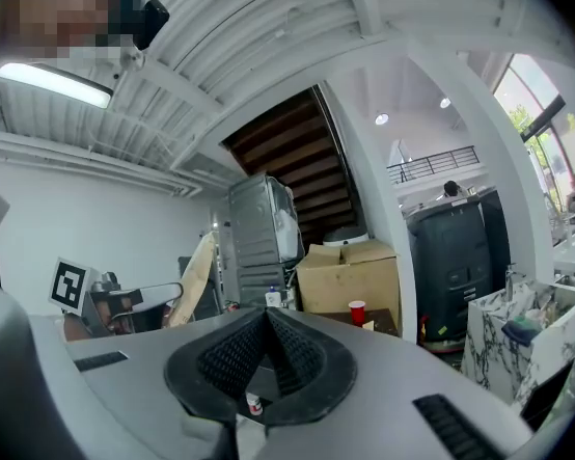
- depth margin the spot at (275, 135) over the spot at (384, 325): 123 cm
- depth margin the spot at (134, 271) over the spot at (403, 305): 73 cm
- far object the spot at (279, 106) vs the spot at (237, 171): The spot at (237, 171)
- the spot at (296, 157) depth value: 190 cm
